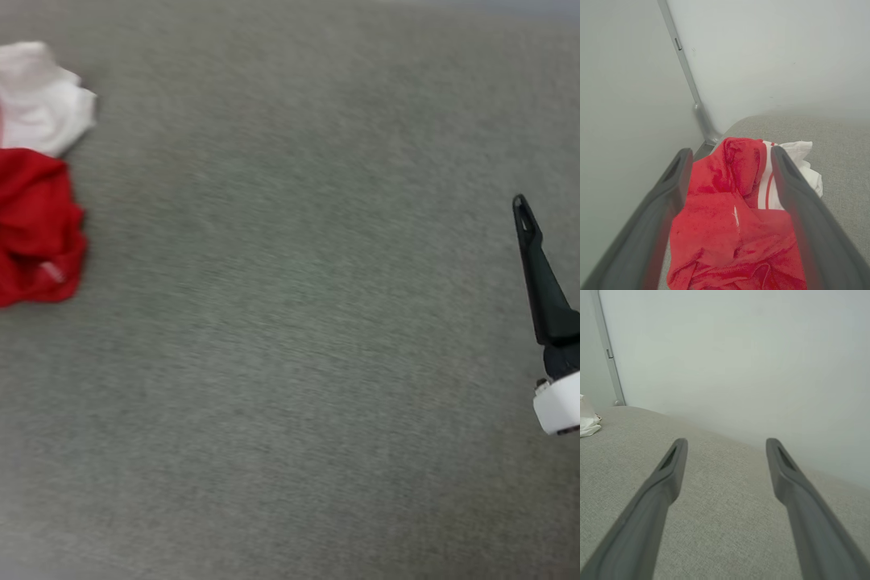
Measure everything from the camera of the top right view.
Give me the range from the camera to the garment near (726,217).
A: 7.4 cm B: 21.6 cm C: 36.9 cm D: 12.6 cm

B

Give me the range from the camera to the grey corner strip near (685,68).
A: 101.9 cm B: 66.8 cm

B

Give me the range from the camera to the point at (773,123).
A: 93.0 cm B: 45.2 cm

B

Give me the range from the camera to the point at (764,156).
A: 10.7 cm B: 5.0 cm C: 23.2 cm

C

Give me the range from the camera to the point at (809,58).
A: 123.0 cm B: 76.3 cm C: 47.3 cm

C

